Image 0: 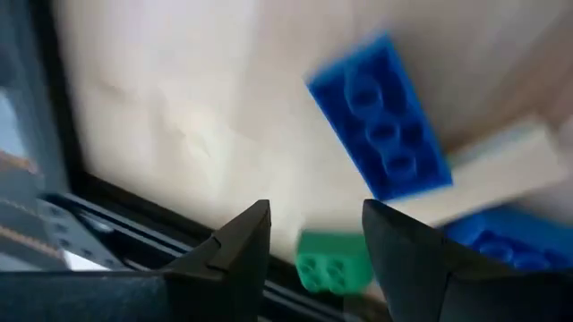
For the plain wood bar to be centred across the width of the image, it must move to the left.
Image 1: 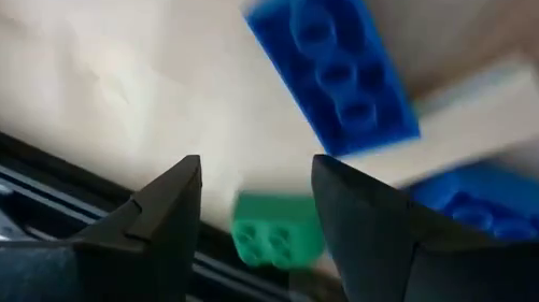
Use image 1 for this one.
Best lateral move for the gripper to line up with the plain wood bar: right.
